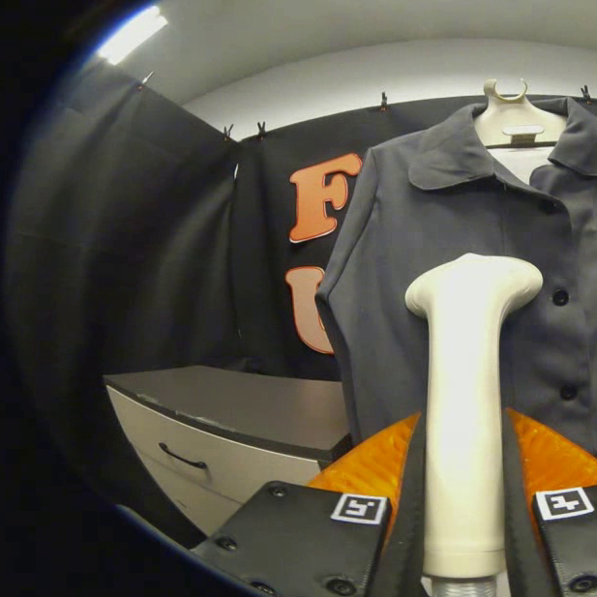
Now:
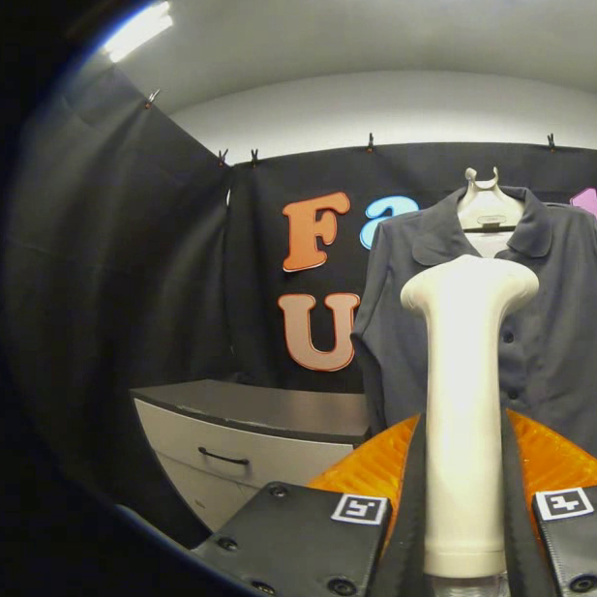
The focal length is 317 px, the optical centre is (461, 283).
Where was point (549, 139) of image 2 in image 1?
[583, 91]
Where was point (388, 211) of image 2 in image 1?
hidden
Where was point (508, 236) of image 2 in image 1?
[549, 150]
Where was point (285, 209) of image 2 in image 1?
[293, 177]
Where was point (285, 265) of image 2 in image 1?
[292, 236]
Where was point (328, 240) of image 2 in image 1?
[338, 204]
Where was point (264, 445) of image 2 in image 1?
[216, 445]
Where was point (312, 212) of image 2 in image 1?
[321, 177]
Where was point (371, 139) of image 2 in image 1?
[384, 99]
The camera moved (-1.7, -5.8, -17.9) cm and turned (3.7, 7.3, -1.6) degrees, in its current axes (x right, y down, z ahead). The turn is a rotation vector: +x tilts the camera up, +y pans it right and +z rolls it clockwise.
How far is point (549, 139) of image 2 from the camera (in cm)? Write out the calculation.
In image 1: (583, 91)
Lens distortion: too large to triangulate
Depth ≈ 128.9 cm
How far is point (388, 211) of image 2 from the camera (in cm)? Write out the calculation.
In image 1: hidden, so can't triangulate
Depth ≈ 116.4 cm
